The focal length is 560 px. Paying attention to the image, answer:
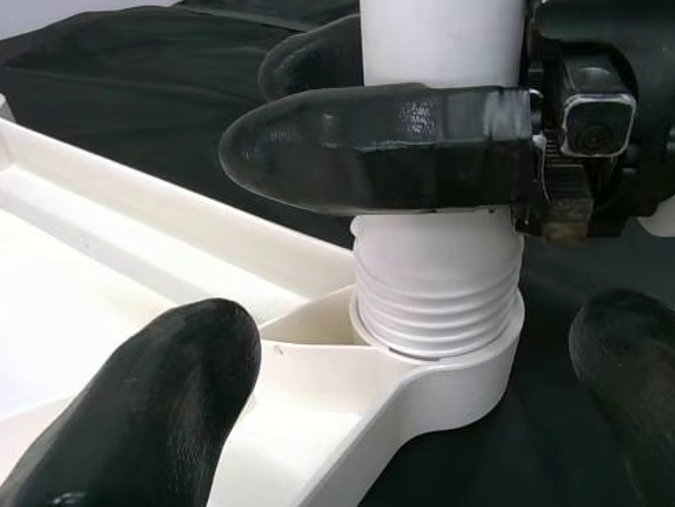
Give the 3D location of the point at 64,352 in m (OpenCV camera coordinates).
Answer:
(-0.110, 0.040, 0.231)

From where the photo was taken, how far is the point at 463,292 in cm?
15.8

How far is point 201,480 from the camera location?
2.99 inches

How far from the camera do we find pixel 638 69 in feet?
0.33

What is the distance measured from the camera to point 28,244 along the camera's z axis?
27.9cm

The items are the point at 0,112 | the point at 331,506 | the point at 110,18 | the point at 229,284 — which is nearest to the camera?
the point at 331,506

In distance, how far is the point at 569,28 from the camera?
10.3 cm

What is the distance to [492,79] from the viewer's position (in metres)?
0.11

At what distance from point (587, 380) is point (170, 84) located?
0.40m

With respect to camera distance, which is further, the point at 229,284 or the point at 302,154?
the point at 229,284

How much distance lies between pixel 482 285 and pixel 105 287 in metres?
0.17

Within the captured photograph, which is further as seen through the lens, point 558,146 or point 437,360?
point 437,360

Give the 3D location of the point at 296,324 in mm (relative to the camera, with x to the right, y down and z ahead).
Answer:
(-14, 25, 194)

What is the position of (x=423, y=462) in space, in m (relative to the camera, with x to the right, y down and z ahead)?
(0.028, 0.067, 0.176)

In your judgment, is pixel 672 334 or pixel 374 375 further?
pixel 374 375

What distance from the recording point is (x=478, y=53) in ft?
0.36

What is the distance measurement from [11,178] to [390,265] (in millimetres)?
271

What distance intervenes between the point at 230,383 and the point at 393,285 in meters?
0.08

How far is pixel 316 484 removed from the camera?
0.15m

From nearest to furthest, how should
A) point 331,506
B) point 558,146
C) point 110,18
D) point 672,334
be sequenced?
point 672,334 → point 558,146 → point 331,506 → point 110,18

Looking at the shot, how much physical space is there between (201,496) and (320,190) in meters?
0.07

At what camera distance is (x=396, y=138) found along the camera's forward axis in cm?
10.6
